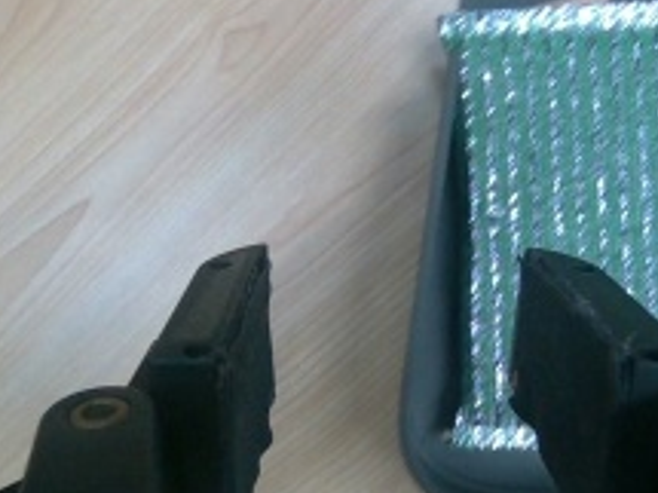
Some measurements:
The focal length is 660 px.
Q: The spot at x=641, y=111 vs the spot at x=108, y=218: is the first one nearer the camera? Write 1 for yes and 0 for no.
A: 1
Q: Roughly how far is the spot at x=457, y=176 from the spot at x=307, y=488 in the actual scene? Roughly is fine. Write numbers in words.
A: four inches
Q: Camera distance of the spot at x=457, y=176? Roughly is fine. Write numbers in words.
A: eight inches
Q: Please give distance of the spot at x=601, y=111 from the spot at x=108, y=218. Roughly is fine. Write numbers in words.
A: six inches
